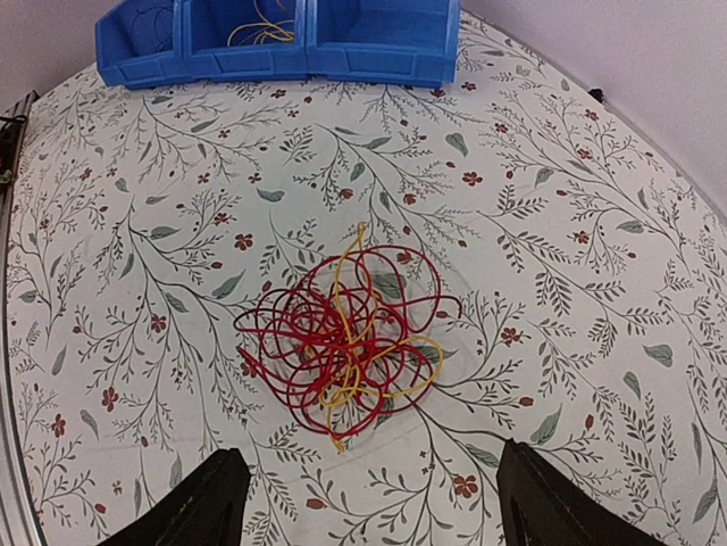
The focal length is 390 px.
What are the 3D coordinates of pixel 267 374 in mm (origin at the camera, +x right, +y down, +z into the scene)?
(-66, 71, 251)

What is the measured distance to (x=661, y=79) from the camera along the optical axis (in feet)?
1.018

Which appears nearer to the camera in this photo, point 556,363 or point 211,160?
point 556,363

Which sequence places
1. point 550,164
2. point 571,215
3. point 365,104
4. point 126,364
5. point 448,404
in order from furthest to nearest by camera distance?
point 365,104 → point 550,164 → point 571,215 → point 126,364 → point 448,404

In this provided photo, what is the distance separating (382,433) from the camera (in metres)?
0.230

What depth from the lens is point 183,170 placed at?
0.351m

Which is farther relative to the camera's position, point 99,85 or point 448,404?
point 99,85

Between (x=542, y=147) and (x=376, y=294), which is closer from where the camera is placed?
(x=376, y=294)

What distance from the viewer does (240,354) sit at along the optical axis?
0.259 metres

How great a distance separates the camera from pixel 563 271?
27.6 cm

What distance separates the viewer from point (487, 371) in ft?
0.803

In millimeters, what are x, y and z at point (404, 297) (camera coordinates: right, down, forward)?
(28, 19, 274)

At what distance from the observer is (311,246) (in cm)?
29.8

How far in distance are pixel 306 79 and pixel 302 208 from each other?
0.189 metres

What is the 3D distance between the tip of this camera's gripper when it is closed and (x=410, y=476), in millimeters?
146

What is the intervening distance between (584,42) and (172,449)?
60.4 cm

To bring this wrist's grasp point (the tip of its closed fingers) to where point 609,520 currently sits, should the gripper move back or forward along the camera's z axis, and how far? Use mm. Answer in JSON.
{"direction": "back", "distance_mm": 41}

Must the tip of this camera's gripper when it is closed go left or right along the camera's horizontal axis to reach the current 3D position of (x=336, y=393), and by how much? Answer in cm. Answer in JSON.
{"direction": "left", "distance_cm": 2.0}

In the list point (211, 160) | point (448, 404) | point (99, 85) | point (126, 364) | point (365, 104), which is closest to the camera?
point (448, 404)

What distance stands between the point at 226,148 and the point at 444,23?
0.349 meters

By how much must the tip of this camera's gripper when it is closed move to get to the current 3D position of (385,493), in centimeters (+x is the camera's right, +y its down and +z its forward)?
(1.1, 8.5, 11.9)

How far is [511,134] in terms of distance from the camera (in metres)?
0.349

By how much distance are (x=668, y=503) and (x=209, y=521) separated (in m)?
0.297

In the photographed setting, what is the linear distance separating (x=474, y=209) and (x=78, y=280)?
0.364 meters

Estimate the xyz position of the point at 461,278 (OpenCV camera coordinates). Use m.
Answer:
(0.071, 0.006, 0.278)

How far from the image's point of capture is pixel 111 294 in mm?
288

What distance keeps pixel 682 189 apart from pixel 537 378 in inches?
11.10
